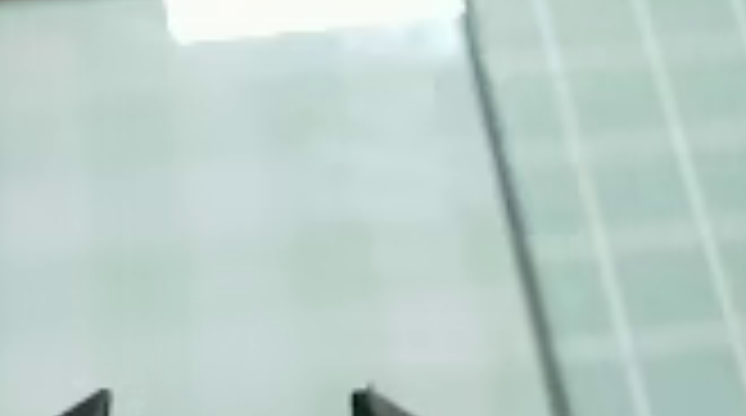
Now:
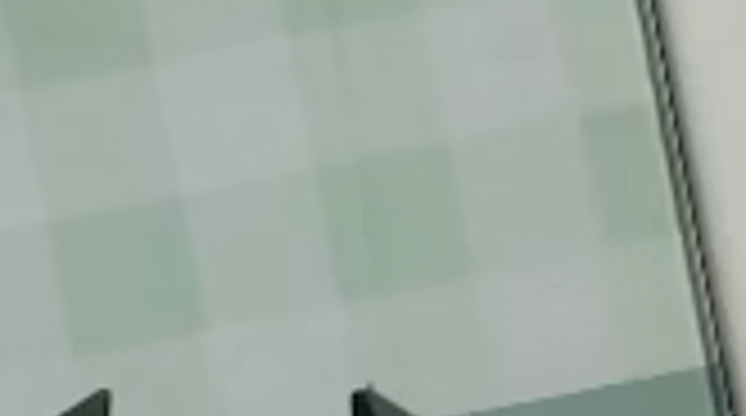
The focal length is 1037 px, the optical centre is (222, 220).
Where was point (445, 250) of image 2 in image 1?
out of view
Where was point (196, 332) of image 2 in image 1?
out of view
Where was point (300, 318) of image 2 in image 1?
out of view
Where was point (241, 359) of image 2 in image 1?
out of view
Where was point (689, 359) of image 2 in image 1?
out of view
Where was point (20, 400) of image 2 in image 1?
out of view
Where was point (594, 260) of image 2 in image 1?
out of view
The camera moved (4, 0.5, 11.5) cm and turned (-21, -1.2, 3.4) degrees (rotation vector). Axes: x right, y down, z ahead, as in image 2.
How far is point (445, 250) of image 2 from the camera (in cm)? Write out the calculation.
In image 1: out of view, so can't triangulate
Estimated depth ≈ 30.0 cm
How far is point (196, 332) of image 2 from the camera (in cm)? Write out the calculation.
In image 1: out of view, so can't triangulate
Estimated depth ≈ 30.2 cm
